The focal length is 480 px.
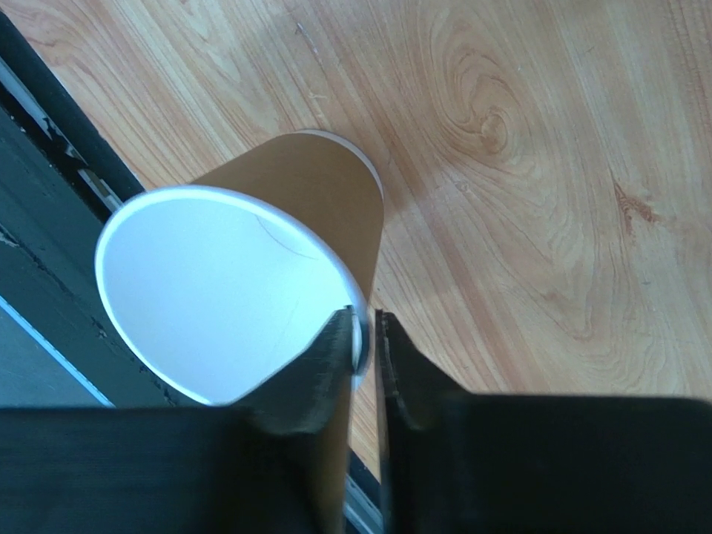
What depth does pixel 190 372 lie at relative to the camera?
0.16 meters

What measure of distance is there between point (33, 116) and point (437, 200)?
8.18 inches

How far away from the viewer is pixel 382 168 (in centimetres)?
20.5

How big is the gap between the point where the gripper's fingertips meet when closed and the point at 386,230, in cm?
8.0

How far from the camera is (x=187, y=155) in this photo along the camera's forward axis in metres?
0.23

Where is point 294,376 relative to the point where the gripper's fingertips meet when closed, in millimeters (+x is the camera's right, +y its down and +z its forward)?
(-14, 4, -58)

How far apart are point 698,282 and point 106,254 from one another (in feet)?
0.74

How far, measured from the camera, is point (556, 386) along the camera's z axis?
24.8 centimetres

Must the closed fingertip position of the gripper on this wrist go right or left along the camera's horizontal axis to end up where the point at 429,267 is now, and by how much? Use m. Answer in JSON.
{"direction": "right", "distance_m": 0.033}

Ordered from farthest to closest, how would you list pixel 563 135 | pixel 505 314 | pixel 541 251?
pixel 505 314 > pixel 541 251 > pixel 563 135

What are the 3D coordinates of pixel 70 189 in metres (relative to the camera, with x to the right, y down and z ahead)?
(-0.153, -0.042, 0.257)

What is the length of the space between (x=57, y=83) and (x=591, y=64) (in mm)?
232

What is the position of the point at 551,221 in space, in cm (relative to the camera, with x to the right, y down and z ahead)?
(8.2, -1.9, 19.9)

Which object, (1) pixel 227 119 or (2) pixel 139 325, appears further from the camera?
(1) pixel 227 119

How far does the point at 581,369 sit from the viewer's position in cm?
23.8

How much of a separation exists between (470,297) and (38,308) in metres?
0.28

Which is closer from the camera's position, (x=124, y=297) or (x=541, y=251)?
(x=124, y=297)

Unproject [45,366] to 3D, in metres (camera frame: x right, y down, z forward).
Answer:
(-0.227, 0.073, 0.352)

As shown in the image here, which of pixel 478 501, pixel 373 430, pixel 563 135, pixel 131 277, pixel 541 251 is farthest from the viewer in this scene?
pixel 373 430

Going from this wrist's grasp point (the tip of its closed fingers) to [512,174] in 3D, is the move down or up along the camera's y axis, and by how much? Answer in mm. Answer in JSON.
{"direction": "up", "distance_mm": 54}

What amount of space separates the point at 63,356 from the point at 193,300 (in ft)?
0.76

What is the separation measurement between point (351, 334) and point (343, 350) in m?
0.01

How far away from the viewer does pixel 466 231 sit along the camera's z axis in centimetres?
21.2

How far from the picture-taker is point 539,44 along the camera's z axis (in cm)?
16.4

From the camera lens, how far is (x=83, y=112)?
0.23 meters

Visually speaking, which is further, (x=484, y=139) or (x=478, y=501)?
(x=484, y=139)

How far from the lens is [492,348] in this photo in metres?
0.24
